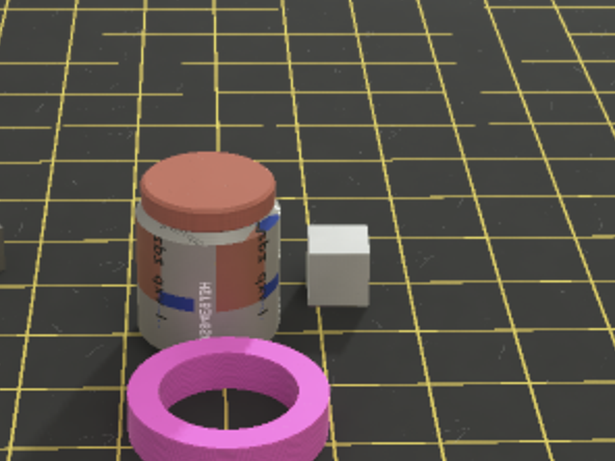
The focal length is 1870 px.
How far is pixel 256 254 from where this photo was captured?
1.052 meters

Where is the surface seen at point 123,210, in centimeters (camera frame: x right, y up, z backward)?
(-12.2, 1.3, -124.2)

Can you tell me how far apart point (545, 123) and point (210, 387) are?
43.0cm

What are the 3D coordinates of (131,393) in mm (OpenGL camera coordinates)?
(-94, -87, -1006)

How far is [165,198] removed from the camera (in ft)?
3.419

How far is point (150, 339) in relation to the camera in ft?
3.555

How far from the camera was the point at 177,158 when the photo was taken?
108.6 cm

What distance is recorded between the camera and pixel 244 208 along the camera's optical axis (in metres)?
1.037

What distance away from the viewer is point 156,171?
1072mm

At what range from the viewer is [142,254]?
106.4 centimetres

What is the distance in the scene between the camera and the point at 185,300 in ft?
3.461

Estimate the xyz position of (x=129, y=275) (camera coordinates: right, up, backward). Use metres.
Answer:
(-0.111, -0.028, -1.167)

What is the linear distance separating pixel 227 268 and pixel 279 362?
2.35 inches

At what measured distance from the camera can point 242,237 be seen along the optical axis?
1.042 m
